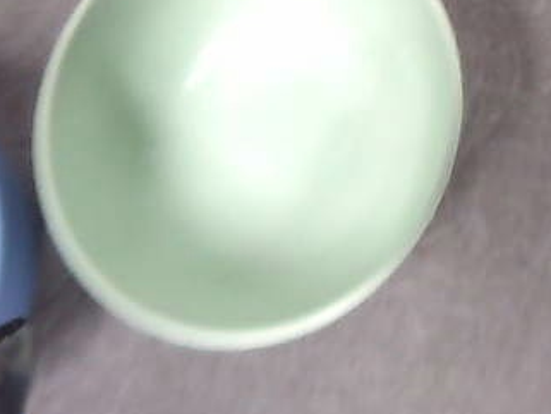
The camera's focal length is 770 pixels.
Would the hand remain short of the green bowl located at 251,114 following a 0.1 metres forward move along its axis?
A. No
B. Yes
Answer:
B. Yes
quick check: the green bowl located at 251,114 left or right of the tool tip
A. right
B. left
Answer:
B. left
